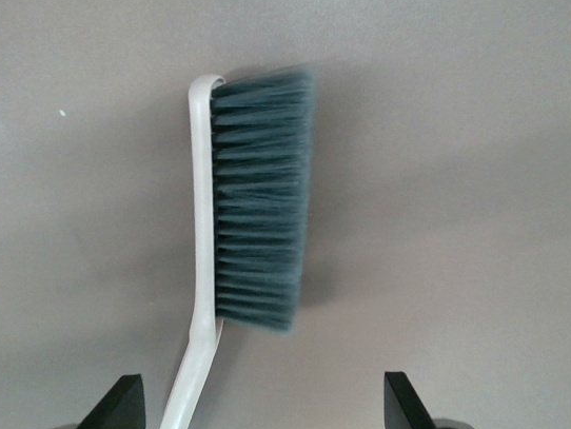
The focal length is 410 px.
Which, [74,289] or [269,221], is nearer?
[269,221]

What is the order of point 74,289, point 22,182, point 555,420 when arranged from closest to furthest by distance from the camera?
1. point 22,182
2. point 74,289
3. point 555,420

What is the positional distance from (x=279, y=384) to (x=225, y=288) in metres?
0.112

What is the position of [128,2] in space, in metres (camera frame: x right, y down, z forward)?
(-0.077, -0.104, 0.204)

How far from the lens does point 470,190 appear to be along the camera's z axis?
23.1cm

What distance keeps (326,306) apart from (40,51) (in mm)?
218

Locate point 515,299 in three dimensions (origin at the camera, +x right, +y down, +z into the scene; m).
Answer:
(0.148, 0.055, 0.257)

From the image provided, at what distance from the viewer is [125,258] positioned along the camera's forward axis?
0.261 m

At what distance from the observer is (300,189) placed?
19.9 centimetres

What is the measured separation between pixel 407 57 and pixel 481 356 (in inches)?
8.09

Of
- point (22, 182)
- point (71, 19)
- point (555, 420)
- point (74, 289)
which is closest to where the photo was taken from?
point (71, 19)

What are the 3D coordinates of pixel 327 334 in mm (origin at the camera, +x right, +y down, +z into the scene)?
(29, 83, 277)

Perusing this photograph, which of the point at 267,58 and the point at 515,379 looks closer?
the point at 267,58

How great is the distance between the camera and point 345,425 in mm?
310

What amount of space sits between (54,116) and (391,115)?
0.604 ft

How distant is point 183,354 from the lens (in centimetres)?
29.1

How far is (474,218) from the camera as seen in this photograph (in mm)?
237

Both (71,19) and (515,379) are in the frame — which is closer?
(71,19)

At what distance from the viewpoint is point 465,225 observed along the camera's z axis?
0.785 feet

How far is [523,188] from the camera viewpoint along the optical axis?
0.229 m

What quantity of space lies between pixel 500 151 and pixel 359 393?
194 millimetres

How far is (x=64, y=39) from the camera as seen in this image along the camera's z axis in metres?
0.212

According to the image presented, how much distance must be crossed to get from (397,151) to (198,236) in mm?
117
